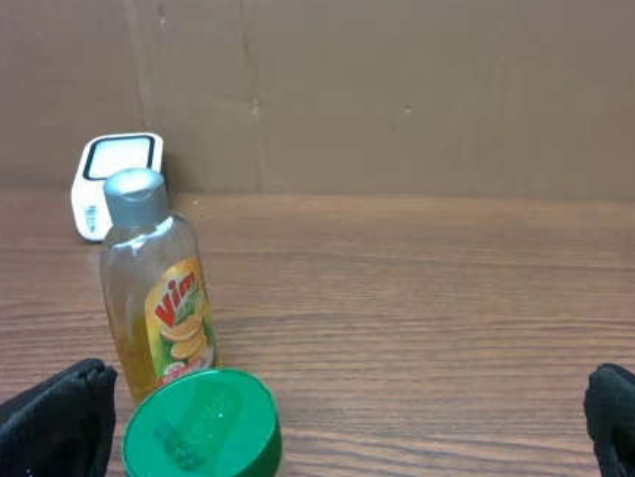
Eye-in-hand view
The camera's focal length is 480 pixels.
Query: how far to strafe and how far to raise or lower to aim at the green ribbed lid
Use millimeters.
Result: Left: 69 mm / down: 101 mm
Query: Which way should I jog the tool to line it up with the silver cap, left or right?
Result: Left
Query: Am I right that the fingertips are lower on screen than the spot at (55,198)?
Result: Yes
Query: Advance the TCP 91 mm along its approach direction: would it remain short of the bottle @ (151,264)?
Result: Yes
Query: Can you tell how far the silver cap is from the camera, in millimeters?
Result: 251 mm
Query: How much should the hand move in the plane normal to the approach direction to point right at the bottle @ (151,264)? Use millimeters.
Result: Left: 116 mm / down: 64 mm
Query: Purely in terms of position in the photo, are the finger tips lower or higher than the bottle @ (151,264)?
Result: Lower
